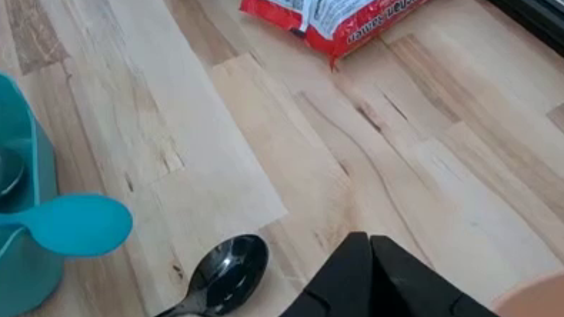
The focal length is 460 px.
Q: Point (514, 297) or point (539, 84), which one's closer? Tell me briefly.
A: Going with point (514, 297).
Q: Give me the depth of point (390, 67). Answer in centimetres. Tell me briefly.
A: 34.0 cm.
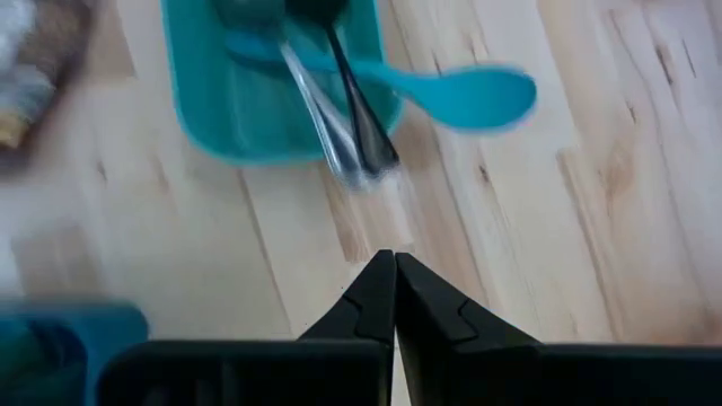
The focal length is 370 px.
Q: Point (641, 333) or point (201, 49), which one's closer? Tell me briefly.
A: Going with point (201, 49).
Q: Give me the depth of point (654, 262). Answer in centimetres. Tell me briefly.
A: 24.9 cm.
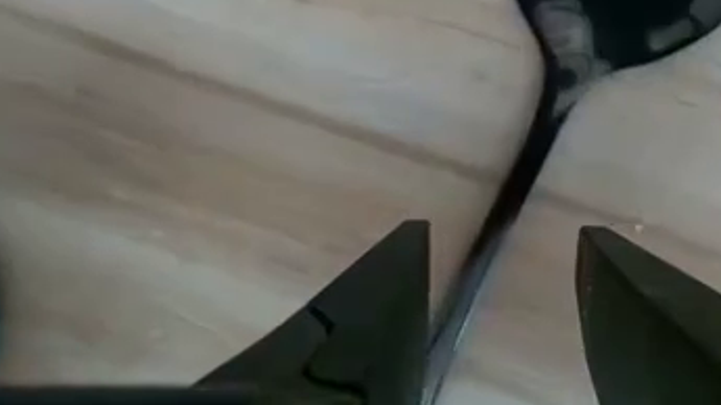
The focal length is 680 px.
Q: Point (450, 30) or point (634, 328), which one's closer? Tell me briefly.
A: Going with point (634, 328).
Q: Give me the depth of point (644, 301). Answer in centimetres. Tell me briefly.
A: 7.4 cm.
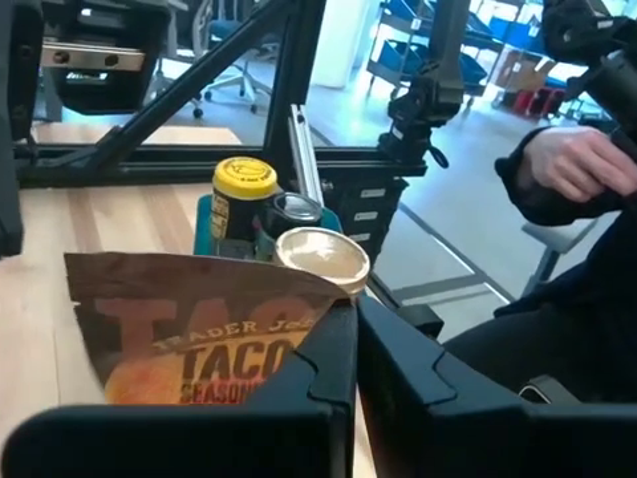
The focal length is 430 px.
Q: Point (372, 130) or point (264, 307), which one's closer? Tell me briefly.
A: Going with point (264, 307).
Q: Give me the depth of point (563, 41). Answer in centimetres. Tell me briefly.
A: 36.4 cm.
